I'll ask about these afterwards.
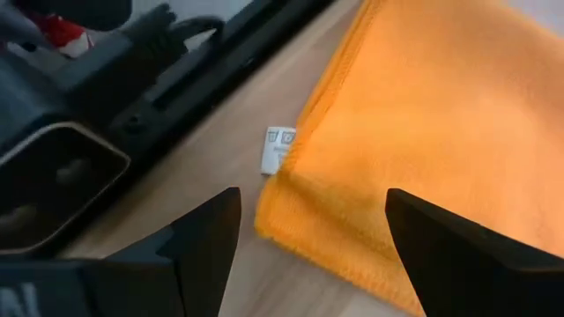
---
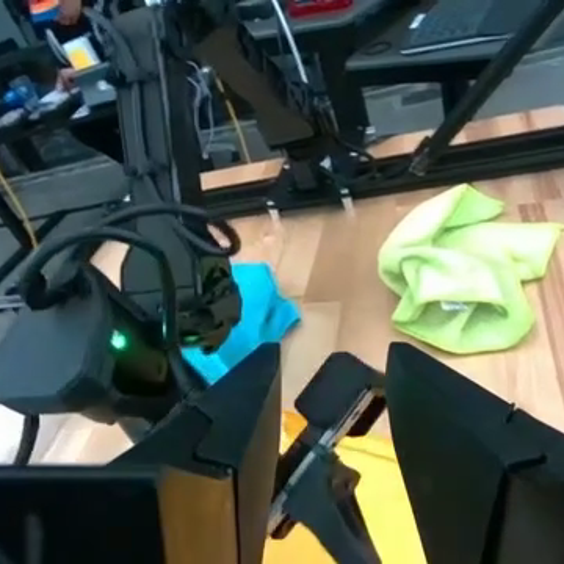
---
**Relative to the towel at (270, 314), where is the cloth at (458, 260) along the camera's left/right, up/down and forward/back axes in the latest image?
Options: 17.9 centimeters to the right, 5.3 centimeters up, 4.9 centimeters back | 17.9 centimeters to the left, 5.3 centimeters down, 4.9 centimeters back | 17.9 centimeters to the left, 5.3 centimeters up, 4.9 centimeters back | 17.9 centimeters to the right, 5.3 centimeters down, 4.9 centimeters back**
17.9 centimeters to the right, 5.3 centimeters up, 4.9 centimeters back

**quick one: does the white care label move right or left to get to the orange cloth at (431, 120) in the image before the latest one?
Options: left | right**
right

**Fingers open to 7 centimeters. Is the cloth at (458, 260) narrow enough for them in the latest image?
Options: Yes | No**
No

